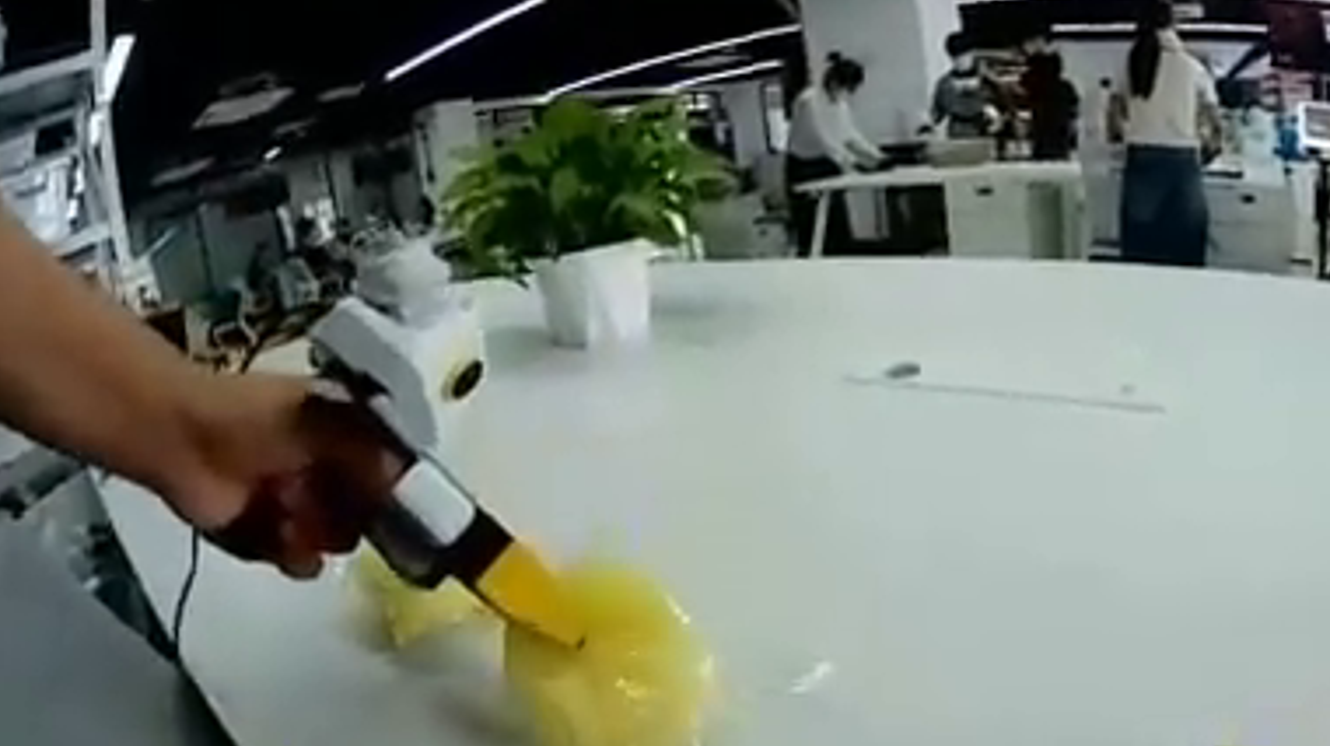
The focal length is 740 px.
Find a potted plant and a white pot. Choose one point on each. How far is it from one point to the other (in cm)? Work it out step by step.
Potted plant: pixel (568, 204), depth ≈ 84.1 cm
White pot: pixel (600, 285), depth ≈ 90.2 cm
Gap across the image ≈ 9.4 cm
Depth gap = 90.2 − 84.1 = 6.1 cm
Distance = √(gap across the image² + depth gap²) = √(9.4² + 6.1²) = 11.2 cm
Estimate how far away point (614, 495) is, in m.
0.522
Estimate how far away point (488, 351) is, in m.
1.054
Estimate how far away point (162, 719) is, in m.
0.302
